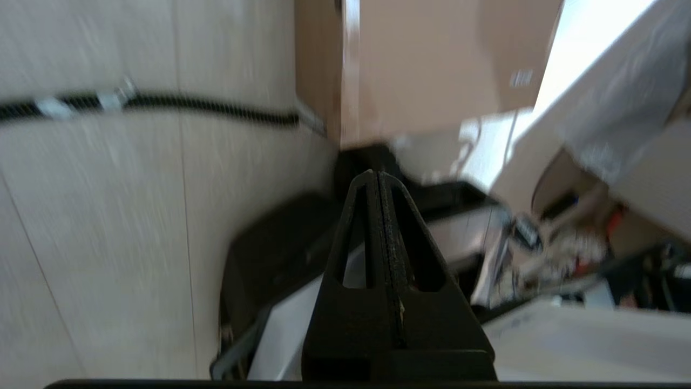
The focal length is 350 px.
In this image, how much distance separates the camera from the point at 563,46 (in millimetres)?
743

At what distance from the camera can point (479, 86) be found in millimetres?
484

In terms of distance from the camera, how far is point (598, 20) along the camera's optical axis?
2.428 ft

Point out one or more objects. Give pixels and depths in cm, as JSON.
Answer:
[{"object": "shoebox", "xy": [432, 65], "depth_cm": 43.3}]

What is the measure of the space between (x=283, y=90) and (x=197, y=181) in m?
0.20

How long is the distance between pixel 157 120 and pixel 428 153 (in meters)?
0.52

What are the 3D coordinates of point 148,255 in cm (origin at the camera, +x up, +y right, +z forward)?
(-9.8, -33.5, 59.2)

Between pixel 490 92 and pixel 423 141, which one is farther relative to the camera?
pixel 423 141

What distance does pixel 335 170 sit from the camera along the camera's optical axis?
2.086ft

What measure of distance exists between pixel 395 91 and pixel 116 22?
13.05 inches

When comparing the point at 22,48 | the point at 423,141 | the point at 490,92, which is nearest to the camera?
the point at 22,48

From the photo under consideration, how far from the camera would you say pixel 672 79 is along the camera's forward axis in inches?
39.19

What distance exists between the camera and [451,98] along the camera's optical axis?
47.3 cm

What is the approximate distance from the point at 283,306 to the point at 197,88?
0.31m

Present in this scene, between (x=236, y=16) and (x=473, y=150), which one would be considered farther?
(x=473, y=150)

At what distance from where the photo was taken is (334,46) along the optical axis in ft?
1.27

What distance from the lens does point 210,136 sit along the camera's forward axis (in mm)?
524

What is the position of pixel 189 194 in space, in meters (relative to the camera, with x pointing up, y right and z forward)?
(0.006, -0.250, 0.564)
